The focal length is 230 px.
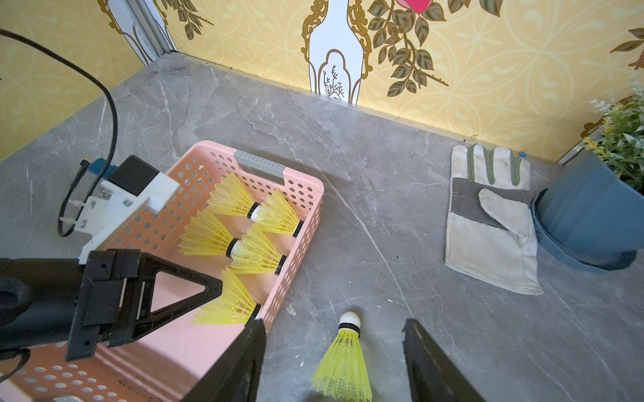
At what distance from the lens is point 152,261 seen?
0.603 ft

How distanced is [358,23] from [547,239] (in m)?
0.463

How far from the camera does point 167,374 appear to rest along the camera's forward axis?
10.30 inches

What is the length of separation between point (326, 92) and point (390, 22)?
0.196 m

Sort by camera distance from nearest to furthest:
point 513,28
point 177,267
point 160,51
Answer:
point 177,267 → point 513,28 → point 160,51

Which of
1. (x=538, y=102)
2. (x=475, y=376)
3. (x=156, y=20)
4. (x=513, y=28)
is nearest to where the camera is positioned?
(x=475, y=376)

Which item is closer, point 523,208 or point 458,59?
point 523,208

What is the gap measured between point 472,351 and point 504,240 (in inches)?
6.59

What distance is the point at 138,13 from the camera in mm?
584

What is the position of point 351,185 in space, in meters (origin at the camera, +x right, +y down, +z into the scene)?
(0.039, -0.029, 0.407)

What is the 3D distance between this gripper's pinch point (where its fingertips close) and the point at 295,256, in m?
0.180

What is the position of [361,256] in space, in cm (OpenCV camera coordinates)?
(4.8, 7.5, 33.9)

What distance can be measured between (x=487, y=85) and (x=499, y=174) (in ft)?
0.503

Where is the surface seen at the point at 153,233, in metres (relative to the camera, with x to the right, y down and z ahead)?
(-0.239, 0.039, 0.307)

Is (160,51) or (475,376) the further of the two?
(160,51)

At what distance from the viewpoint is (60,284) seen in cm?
15.1

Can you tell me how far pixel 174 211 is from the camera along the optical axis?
1.078 ft

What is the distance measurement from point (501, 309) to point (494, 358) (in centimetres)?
6.0

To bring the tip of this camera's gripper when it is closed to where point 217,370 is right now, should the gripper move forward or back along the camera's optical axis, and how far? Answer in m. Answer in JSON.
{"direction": "back", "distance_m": 0.028}

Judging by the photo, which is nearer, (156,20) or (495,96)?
(495,96)

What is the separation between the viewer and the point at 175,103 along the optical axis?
0.524 m

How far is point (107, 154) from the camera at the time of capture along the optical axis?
43.9cm

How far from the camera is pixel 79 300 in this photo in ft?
0.497

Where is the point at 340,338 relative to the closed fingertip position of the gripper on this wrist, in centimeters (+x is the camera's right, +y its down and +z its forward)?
(1.2, 9.3, 16.2)

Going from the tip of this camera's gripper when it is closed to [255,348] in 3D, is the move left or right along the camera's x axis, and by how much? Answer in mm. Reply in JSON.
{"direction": "left", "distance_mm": 29}

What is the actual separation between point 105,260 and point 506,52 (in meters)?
0.564

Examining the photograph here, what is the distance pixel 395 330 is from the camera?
289mm
